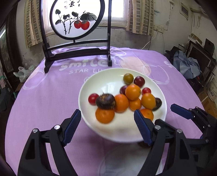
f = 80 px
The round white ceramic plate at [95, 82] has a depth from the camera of 26.9 cm.
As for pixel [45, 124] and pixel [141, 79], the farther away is pixel [141, 79].
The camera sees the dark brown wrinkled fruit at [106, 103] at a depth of 16.5 cm.
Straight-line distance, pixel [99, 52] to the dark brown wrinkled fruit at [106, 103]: 31.9 cm.
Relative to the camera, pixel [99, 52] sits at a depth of 39.6 cm.
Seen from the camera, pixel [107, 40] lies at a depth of 34.8 cm.
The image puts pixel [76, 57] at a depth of 39.8 cm.
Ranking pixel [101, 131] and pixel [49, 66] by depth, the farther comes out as pixel [49, 66].
